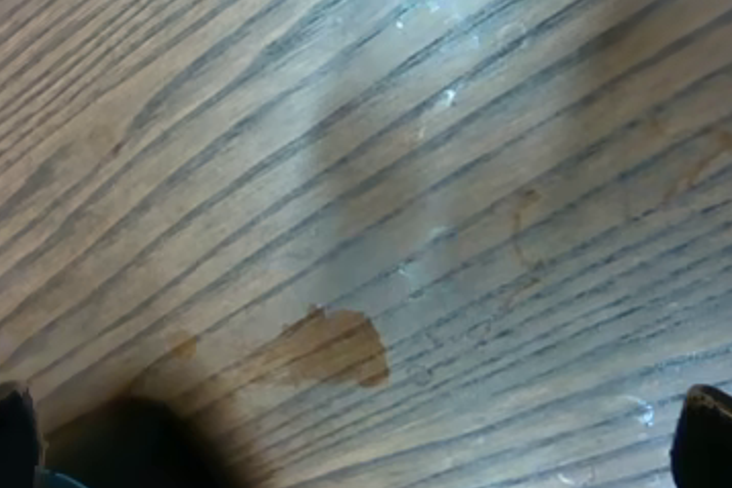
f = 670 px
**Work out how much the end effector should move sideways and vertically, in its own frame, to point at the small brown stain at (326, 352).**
The gripper should go 0.8 cm to the left and 5.2 cm down.

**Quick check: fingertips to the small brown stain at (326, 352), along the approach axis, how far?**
Close to 7.9 cm.

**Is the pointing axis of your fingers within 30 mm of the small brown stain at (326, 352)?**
no

